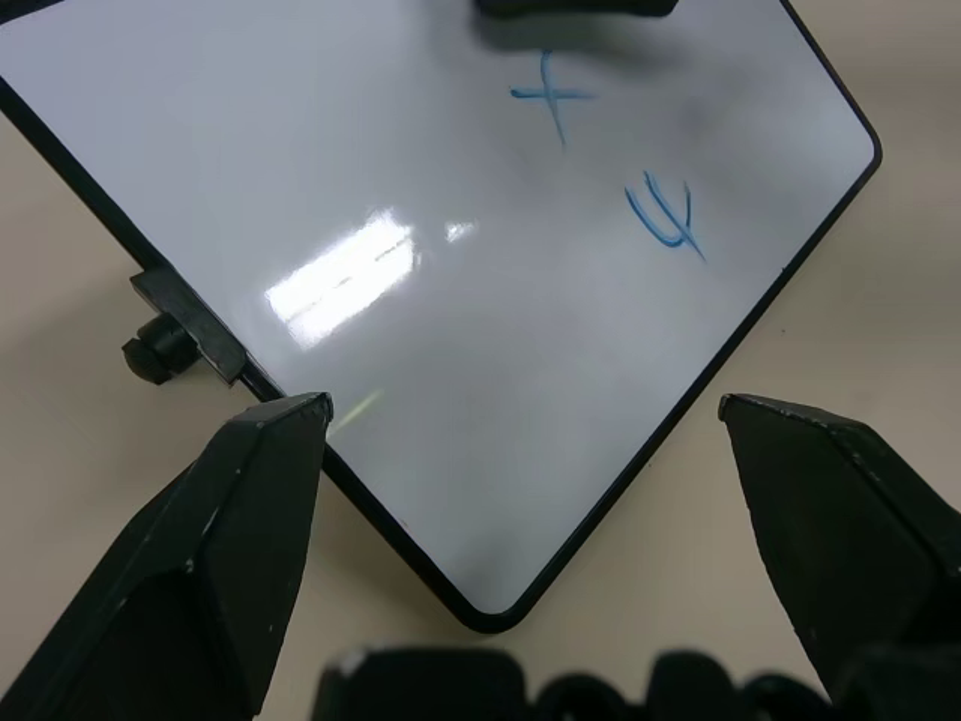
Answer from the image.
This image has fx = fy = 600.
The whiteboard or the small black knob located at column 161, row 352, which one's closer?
The small black knob.
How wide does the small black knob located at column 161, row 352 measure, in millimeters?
14 mm.
